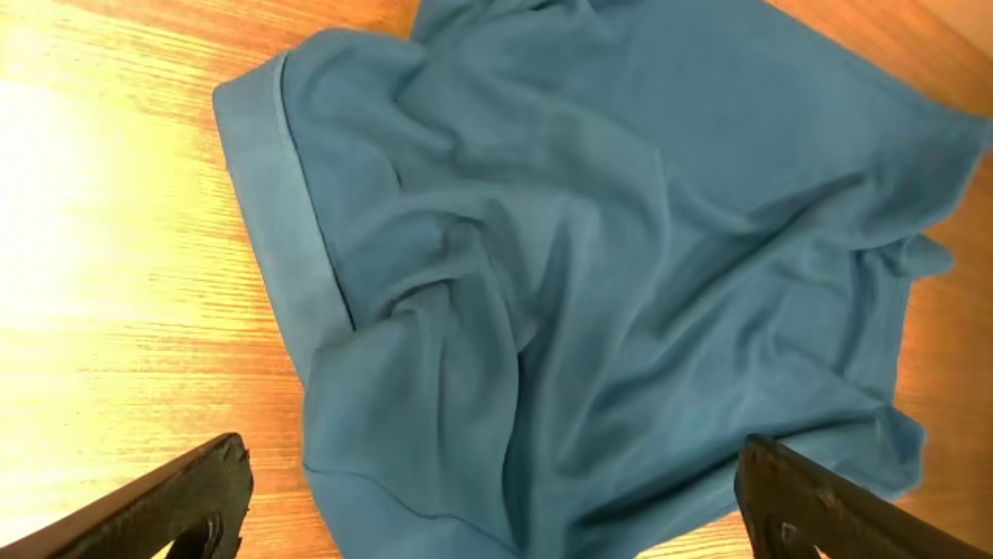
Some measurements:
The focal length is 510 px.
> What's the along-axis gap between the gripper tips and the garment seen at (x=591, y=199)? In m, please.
0.22
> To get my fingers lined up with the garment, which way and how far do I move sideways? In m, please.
right 0.06
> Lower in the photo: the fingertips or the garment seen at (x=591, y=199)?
the fingertips
